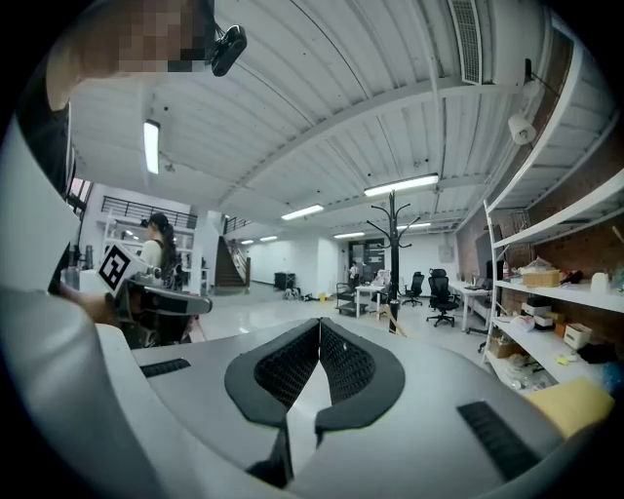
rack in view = yes
